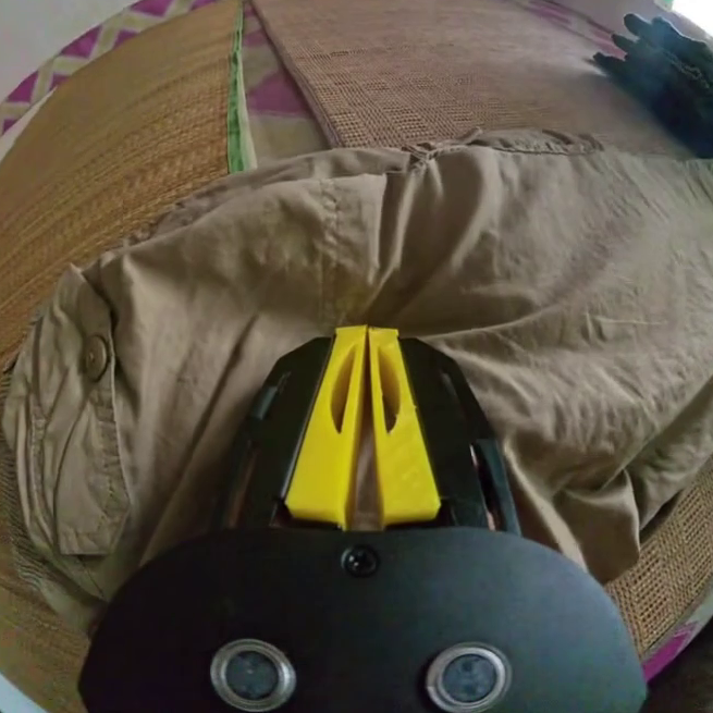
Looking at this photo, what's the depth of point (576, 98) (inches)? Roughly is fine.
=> 11 inches
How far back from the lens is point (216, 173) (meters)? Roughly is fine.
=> 0.24 meters
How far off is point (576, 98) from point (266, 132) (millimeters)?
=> 463 millimeters
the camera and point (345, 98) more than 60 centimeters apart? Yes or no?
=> no
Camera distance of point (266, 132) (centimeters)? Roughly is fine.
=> 28 centimeters
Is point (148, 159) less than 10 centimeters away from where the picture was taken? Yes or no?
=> no
